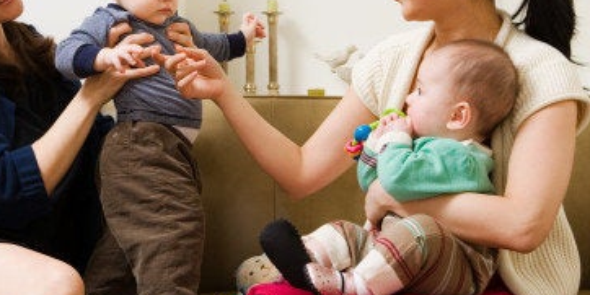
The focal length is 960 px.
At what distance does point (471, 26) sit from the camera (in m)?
1.76

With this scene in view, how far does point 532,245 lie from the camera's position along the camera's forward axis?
5.06 feet

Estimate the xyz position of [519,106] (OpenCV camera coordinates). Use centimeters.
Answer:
(38, -7, 164)

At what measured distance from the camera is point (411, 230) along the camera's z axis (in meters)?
1.51

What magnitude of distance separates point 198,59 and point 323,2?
4.16 feet

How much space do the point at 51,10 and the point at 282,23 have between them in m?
0.80

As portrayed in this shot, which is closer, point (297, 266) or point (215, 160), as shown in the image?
point (297, 266)

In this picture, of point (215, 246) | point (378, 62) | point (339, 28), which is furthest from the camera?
point (339, 28)

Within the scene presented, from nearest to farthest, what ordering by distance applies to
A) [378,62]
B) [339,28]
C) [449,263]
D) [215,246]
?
1. [449,263]
2. [378,62]
3. [215,246]
4. [339,28]

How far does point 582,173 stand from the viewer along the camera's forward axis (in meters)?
2.38

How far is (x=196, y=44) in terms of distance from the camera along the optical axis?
2.18 m

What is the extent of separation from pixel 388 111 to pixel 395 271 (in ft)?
1.11

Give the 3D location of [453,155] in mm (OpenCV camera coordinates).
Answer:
(260, 13, 1577)

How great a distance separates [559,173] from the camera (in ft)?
5.16

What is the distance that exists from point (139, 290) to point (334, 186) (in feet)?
2.07

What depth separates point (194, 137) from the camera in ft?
6.99

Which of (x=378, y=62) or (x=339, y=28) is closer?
(x=378, y=62)

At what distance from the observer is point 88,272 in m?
2.08

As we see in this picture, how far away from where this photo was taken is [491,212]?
154 cm

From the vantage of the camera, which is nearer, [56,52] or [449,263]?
[449,263]

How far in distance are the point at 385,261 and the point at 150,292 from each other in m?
0.62

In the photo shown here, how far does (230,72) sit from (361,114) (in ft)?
4.07

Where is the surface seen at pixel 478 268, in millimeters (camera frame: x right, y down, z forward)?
(300, 197, 1584)
